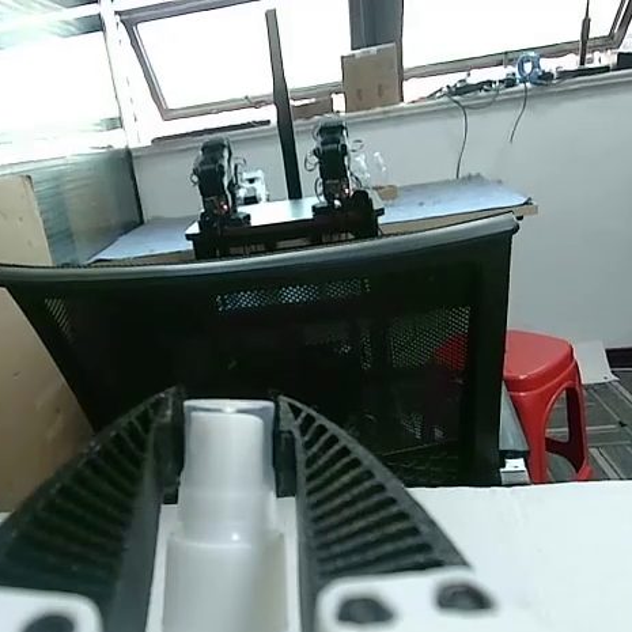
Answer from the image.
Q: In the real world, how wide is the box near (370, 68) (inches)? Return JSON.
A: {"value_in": 7.2}
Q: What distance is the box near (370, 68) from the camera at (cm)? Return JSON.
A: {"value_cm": 204.4}
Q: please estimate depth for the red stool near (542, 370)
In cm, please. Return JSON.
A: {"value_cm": 138.7}
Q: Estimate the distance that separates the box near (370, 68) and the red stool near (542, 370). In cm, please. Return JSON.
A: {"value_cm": 119.2}
